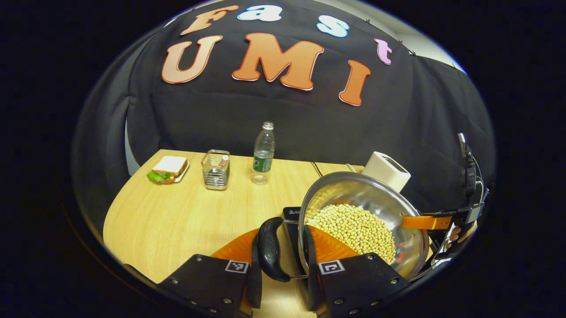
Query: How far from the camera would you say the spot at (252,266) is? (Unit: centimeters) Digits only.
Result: 6.8
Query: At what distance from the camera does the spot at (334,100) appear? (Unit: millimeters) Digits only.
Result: 602
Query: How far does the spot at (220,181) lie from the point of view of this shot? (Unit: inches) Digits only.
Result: 15.2
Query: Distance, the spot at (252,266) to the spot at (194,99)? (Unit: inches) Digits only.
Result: 28.4
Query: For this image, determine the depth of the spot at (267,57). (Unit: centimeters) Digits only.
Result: 44.8
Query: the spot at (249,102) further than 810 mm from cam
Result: no
